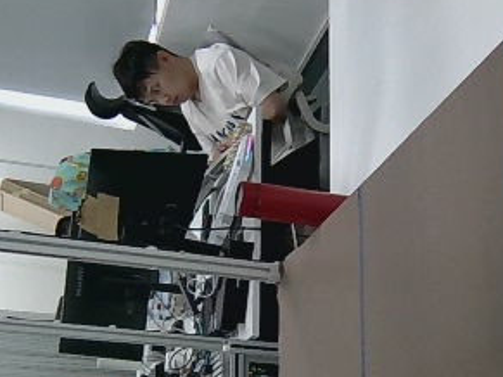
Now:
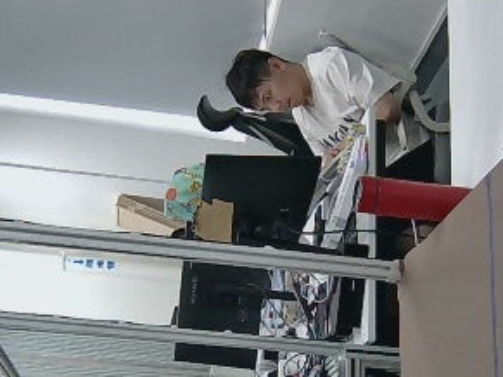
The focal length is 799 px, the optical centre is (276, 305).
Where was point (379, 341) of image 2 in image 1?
[262, 337]
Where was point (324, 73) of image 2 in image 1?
[212, 69]
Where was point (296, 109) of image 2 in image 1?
[184, 104]
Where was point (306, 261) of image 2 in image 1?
[190, 263]
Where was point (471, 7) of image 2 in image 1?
[350, 20]
